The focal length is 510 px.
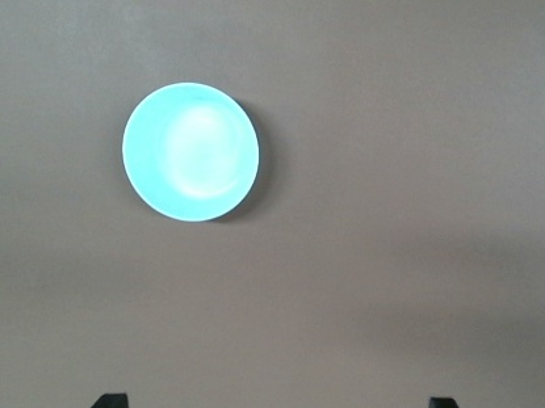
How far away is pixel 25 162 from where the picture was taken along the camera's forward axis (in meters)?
0.516

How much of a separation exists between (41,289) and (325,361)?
0.982 feet

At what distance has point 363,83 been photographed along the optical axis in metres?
0.467

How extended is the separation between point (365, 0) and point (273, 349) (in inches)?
13.69

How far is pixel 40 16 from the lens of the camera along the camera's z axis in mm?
492

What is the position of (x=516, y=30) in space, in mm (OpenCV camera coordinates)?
(220, -157, 444)

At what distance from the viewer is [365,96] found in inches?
18.45

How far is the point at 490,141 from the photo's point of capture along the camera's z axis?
1.513 feet

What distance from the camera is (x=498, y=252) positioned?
476mm

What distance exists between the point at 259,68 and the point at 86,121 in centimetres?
17.3

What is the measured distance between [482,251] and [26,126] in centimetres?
45.6

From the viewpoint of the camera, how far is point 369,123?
472mm

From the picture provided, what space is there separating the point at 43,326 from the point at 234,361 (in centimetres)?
20.1

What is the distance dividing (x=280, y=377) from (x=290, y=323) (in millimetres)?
61

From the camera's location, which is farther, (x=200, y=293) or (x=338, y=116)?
(x=200, y=293)

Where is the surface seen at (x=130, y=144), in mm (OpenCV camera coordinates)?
(-125, -52, 468)

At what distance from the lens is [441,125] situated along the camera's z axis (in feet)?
1.524

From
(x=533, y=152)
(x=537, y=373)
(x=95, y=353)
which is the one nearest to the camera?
(x=533, y=152)

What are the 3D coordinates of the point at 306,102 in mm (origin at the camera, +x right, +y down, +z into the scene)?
(33, -94, 476)

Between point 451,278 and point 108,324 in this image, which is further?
point 108,324

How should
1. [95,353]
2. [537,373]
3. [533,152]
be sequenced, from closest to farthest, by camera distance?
[533,152]
[537,373]
[95,353]

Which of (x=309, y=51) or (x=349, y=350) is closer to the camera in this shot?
(x=309, y=51)

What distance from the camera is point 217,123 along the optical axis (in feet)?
1.577
